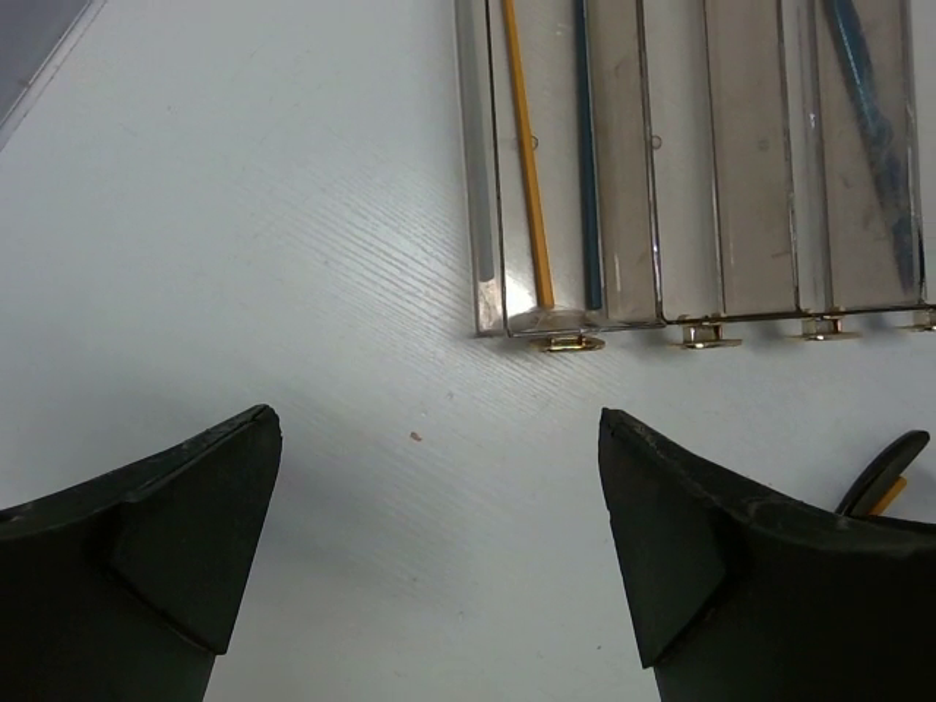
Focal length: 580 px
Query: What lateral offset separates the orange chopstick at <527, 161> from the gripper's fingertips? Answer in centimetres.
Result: right by 4.4 centimetres
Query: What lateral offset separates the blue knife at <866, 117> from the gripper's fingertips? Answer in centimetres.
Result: right by 27.2 centimetres
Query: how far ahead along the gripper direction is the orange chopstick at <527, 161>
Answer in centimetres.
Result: approx. 21.3 centimetres
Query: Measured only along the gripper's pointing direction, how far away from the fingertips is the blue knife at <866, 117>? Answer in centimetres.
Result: approx. 27.8 centimetres
